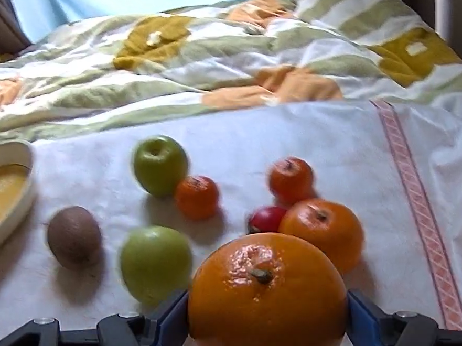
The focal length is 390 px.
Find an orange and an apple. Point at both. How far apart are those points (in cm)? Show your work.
Orange: at (266, 298), depth ≈ 11.4 cm
Apple: at (161, 163), depth ≈ 33.2 cm
Gap in the image plane ≈ 10.9 cm
Depth gap = 33.2 − 11.4 = 21.8 cm
Total distance = √(gap in the image plane² + depth gap²) = √(10.9² + 21.8²) = 24.4 cm
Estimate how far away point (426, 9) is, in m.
1.25
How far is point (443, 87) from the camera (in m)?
0.67
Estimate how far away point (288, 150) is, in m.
0.38
